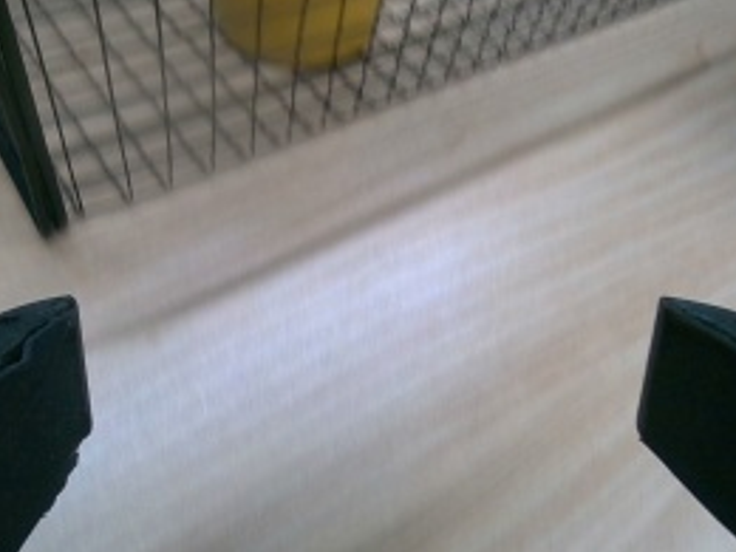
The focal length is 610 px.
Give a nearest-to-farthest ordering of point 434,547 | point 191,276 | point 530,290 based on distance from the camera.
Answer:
point 434,547
point 191,276
point 530,290

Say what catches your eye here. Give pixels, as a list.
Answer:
- wire basket [128, 103]

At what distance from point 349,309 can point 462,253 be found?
4.0cm

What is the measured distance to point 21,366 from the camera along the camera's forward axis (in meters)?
0.069

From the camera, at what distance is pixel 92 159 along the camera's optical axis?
17.3cm

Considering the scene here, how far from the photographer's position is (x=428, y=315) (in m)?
0.167

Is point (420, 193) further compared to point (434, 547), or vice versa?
point (420, 193)

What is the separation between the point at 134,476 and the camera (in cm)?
12.7

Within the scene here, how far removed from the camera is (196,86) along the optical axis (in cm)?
19.9

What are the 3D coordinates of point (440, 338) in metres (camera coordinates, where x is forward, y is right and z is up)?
(0.164, 0.018, -0.016)

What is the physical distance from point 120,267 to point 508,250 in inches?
4.33

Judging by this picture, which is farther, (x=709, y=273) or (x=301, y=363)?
(x=709, y=273)

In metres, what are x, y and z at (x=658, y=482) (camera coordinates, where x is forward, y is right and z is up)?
(0.154, 0.069, -0.050)

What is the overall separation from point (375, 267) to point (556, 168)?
0.079m

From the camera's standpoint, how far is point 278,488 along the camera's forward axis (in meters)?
0.133

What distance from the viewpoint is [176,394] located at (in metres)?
0.139

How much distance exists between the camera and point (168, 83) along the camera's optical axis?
0.649 feet

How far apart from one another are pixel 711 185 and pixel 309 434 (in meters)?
0.167
